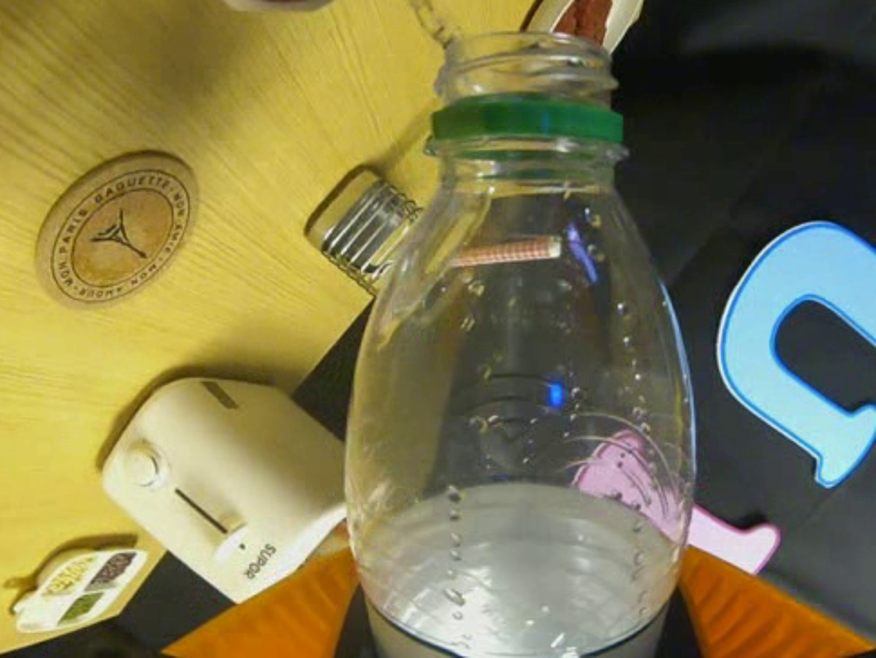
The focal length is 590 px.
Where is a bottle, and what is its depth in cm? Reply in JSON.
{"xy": [517, 416], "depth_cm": 8.7}
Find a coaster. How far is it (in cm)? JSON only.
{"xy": [120, 228], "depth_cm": 24.3}
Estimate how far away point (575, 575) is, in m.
0.086
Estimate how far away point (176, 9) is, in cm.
19.4
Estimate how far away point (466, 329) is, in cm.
9.0
